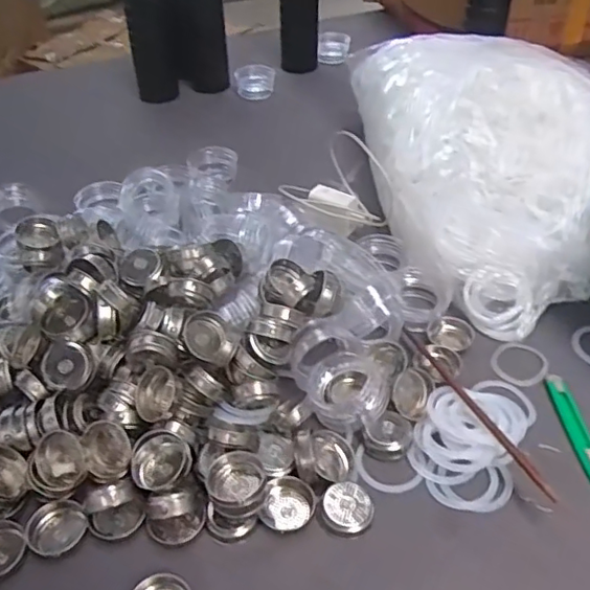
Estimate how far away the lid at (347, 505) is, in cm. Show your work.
Edge pixels: (347, 481), (347, 537)
Actual size ≈ 4.4 cm
Apparent size = 537 - 481 = 56 px
Focal length ≈ 630 px
Distance from the camera = focal length × actual size / apparent size = 630 × 4.4 / 56 = 49.5 cm
